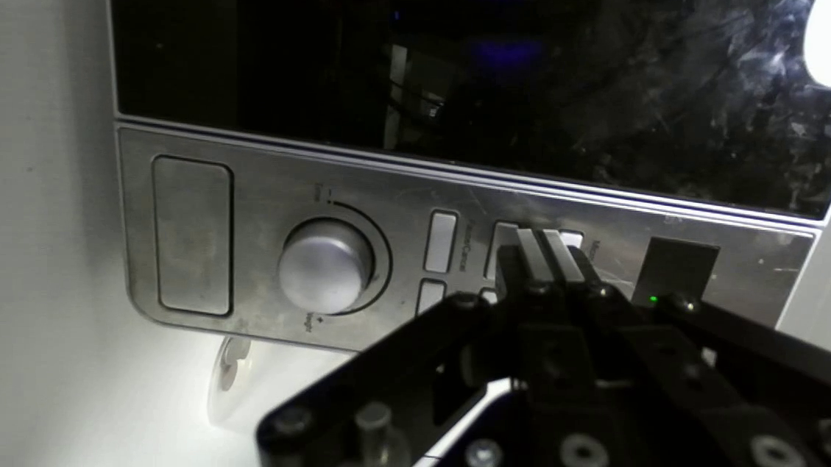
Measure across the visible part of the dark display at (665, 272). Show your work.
Real size ≈ 2.4 cm
Opposite edges: (642, 265), (707, 285)
Size in pixels = √((707 - 642)² + (285 - 265)²) = 68 px
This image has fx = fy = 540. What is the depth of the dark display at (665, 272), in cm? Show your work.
Distance = focal length × real size / size in pixels = 540 × 2.4 / 68 = 19.1 cm
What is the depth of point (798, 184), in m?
0.174
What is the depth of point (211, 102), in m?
0.180
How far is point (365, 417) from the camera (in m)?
0.087
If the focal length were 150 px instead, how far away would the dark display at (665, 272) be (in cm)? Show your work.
Distance = focal length × real size / size in pixels = 150 × 2.4 / 68 = 5.3 cm
